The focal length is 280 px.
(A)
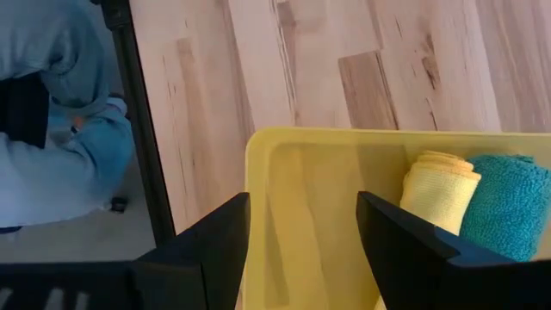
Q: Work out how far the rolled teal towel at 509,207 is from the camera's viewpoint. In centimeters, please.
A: 20.6 cm
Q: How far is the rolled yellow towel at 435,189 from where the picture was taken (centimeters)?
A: 20.2 cm
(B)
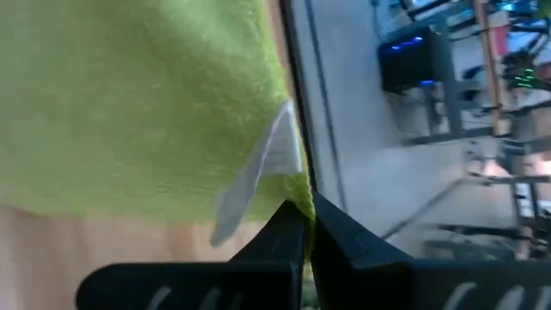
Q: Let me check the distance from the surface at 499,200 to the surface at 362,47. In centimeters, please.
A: 263.3 cm
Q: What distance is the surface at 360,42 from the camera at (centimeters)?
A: 272.4 cm
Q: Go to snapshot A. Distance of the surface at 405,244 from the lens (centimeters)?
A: 7.2 cm
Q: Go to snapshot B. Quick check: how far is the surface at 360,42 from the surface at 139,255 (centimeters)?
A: 287.0 cm
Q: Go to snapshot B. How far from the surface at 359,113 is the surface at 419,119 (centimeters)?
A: 103.9 cm
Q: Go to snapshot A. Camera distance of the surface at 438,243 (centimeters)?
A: 6.4 cm
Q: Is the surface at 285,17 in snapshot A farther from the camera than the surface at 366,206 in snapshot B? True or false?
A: false
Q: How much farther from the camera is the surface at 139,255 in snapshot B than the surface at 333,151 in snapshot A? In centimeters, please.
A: 9.1 cm
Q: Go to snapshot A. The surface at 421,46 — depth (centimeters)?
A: 24.1 cm
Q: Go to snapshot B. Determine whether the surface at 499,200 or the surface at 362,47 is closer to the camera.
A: the surface at 362,47
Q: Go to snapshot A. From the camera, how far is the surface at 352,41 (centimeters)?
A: 24.5 cm
